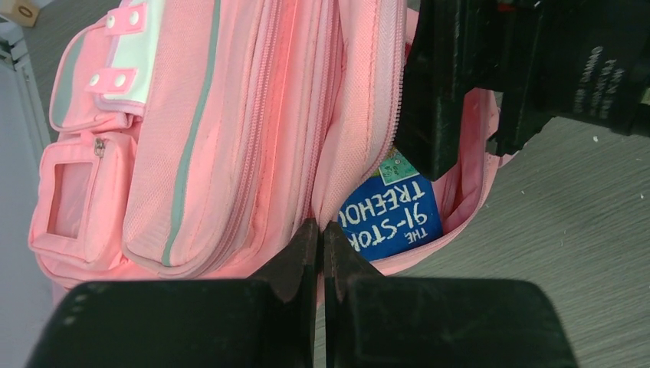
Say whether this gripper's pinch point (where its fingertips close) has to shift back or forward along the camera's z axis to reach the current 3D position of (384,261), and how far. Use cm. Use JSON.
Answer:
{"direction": "forward", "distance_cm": 11.5}

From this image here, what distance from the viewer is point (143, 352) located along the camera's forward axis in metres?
0.030

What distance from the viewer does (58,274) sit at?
0.305 m

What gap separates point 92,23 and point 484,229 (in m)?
0.578

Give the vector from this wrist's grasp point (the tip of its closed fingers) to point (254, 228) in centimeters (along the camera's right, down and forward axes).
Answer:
(-3.1, 0.3, 1.3)

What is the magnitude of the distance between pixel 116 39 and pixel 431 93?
31.8 centimetres

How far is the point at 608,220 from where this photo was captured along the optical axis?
29.2 centimetres

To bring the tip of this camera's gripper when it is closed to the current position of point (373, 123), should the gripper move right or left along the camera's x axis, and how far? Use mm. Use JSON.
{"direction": "right", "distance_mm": 22}

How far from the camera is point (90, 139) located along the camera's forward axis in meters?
0.306

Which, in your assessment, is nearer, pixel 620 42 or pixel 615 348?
pixel 620 42

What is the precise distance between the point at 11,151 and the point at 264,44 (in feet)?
1.780

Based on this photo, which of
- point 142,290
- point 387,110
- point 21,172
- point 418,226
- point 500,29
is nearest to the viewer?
point 142,290

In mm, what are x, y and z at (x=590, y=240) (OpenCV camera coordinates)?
(238, 50, 293)

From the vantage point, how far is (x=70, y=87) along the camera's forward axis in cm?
33.9

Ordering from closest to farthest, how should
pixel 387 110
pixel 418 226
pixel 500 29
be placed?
pixel 387 110 → pixel 500 29 → pixel 418 226

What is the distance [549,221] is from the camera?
0.303m

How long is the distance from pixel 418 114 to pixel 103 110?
0.296 m

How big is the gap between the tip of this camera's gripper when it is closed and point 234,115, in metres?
0.063

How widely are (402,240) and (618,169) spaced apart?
0.695 feet

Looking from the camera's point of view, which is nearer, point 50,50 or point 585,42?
point 585,42

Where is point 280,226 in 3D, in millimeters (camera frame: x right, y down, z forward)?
(-20, 19, 152)

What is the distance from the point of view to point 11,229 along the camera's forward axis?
0.434 m

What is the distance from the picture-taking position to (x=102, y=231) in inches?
10.97

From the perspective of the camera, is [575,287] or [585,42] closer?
[585,42]

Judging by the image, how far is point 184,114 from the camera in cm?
21.6

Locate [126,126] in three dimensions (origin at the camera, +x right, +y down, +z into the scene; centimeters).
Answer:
(-18.6, -5.5, 30.8)
